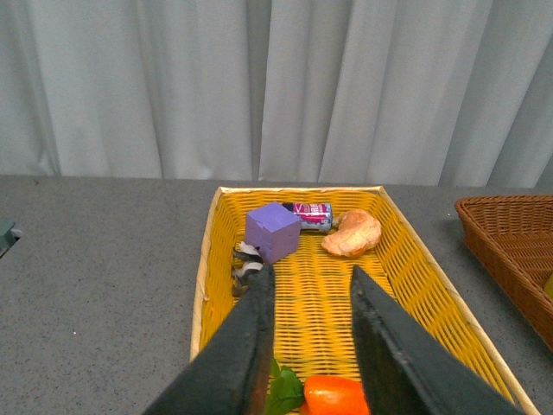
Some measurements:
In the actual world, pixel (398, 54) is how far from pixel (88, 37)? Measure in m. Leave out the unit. 0.519
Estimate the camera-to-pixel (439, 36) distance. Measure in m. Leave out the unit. 0.579
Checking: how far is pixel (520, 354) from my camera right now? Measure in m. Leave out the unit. 0.405
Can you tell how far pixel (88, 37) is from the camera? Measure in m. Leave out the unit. 0.553
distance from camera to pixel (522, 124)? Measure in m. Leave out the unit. 0.698
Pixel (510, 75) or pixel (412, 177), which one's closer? pixel (510, 75)
